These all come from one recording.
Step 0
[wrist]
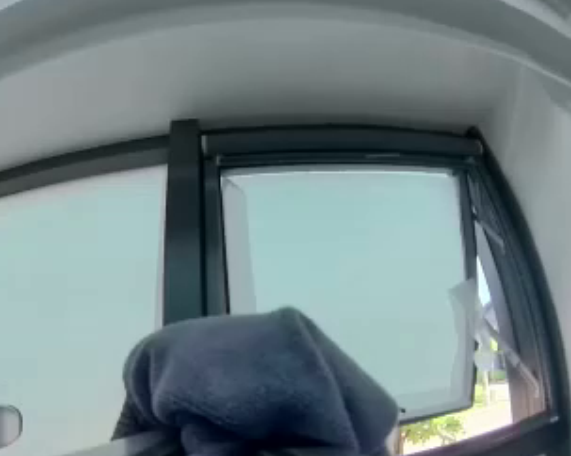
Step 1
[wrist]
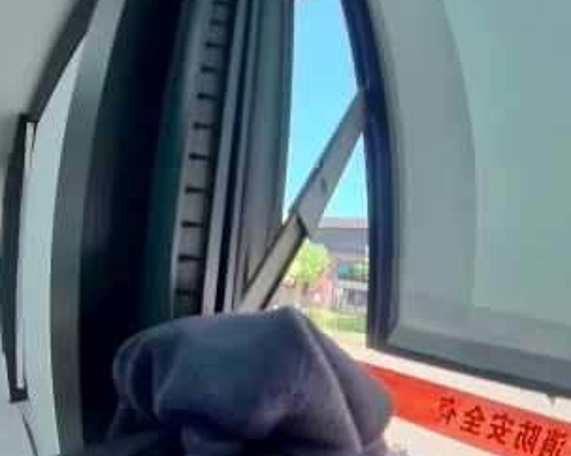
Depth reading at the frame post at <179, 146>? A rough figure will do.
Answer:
~11 cm.
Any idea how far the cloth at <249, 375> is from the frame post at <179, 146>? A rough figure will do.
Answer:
~9 cm.
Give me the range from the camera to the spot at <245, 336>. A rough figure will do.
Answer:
~9 cm.
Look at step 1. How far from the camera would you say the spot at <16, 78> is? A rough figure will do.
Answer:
~85 cm.
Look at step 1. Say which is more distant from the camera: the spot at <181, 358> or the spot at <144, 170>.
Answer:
The spot at <144, 170>.
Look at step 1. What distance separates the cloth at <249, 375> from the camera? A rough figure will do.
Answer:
~8 cm.
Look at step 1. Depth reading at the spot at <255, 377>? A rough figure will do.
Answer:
~8 cm.
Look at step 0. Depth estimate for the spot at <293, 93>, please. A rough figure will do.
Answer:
~75 cm.
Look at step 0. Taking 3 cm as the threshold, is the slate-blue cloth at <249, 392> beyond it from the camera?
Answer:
Yes.
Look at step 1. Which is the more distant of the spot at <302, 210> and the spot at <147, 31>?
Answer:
The spot at <302, 210>.
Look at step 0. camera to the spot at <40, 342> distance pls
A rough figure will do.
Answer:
~57 cm.
